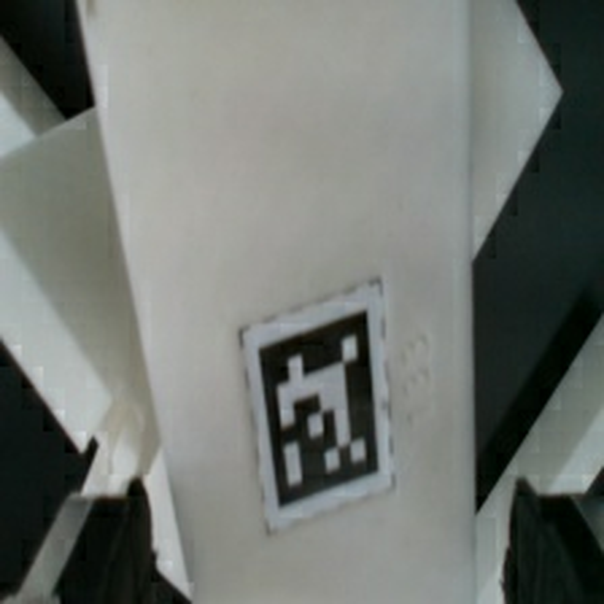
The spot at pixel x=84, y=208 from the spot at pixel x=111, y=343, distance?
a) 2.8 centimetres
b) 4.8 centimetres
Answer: a)
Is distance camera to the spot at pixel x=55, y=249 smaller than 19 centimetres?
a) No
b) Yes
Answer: b)
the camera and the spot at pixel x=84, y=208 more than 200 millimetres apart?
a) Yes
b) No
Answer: b)
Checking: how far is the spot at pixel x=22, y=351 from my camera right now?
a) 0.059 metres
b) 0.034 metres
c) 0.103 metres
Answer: c)
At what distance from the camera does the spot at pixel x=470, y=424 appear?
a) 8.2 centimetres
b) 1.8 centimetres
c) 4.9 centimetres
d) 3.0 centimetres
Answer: a)
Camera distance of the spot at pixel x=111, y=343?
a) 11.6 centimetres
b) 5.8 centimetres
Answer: a)
